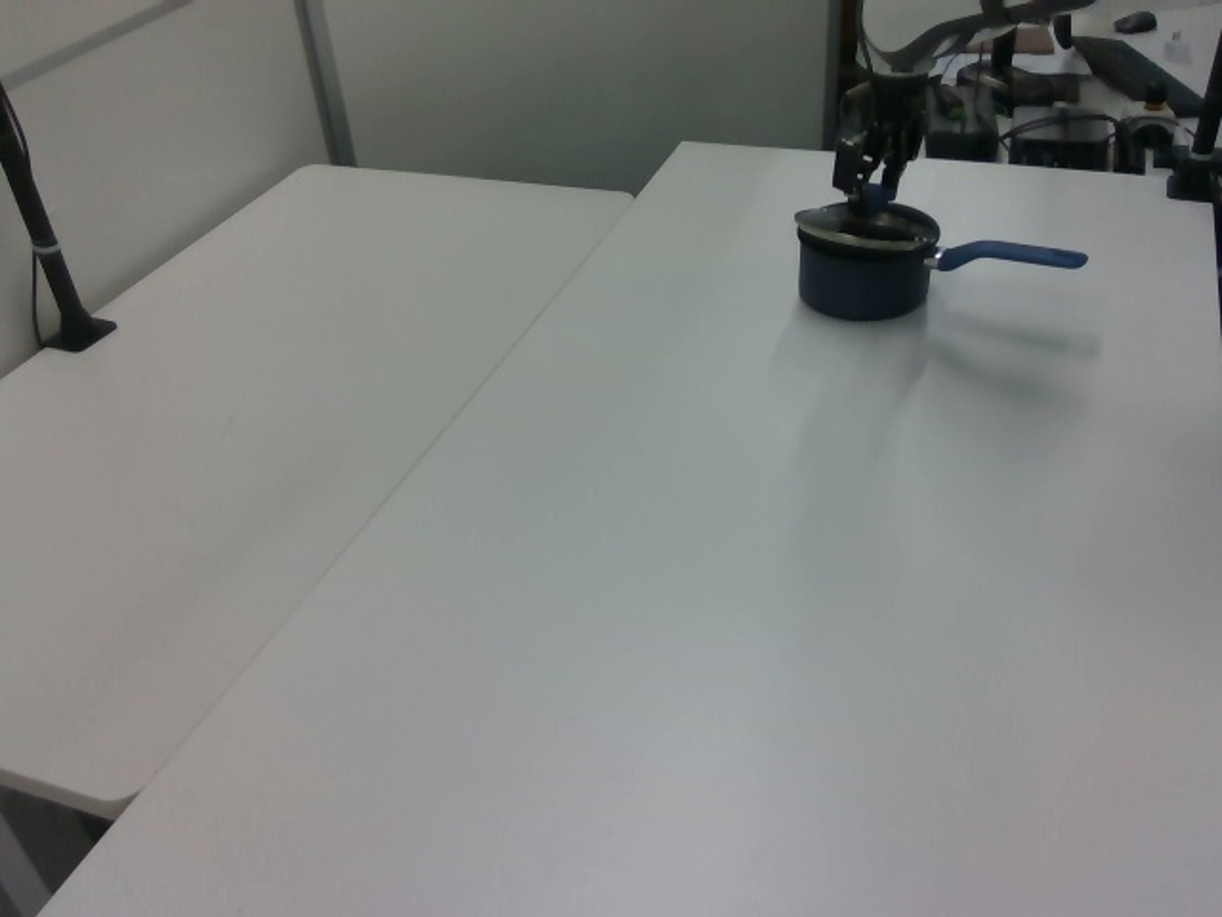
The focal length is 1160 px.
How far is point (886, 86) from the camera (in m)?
1.274
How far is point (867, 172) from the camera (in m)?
1.345
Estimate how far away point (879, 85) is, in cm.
127.7
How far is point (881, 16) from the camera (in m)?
1.111
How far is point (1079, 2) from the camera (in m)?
0.982
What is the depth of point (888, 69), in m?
1.255
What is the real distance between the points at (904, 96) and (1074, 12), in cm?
29.1
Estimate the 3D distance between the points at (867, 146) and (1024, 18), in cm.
31.4
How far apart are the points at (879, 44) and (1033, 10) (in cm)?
16.1
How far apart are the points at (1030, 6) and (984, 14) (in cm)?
4.4
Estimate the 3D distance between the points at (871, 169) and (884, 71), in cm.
11.9
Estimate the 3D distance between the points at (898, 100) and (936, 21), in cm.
20.5
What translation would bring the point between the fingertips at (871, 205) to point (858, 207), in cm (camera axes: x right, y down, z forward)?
-2.3, 0.9, -3.3
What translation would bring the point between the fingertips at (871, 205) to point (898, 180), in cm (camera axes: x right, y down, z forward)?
3.0, -2.8, -0.8
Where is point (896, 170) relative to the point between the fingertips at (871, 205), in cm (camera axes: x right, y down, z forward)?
2.7, -3.8, -1.3
